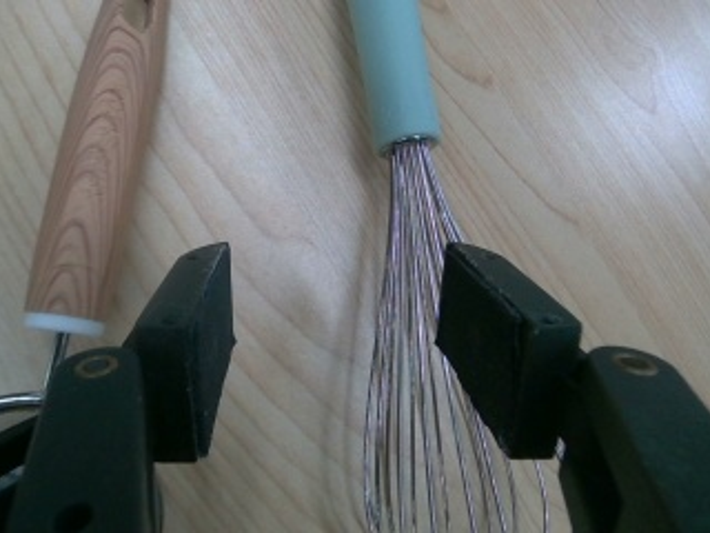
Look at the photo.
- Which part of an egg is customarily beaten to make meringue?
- The egg white
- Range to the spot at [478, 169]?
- about 19.0 cm
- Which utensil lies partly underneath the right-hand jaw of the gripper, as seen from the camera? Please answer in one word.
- Whisk
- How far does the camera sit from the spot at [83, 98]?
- about 13.2 cm
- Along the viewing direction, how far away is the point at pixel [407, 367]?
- about 17.3 cm
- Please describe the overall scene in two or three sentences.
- Two kitchen utensils lie on a light surface with a wood-grain pattern. One is a whisk with a light blue-green handle and thin metal wires, and the other has a brown wood-patterned handle with a white end and a metal part that is mostly out of view. The two dark jaws of a gripper extend into the foreground.
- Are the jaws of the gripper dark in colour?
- Yes, the gripper's jaws are dark.
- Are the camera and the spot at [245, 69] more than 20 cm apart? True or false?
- false
